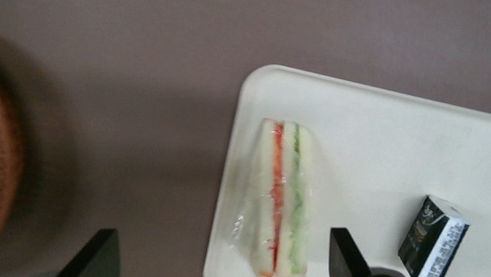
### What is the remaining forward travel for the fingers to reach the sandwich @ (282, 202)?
7.5 inches

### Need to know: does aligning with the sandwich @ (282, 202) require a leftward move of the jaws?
no

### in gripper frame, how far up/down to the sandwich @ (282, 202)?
down 2.7 inches

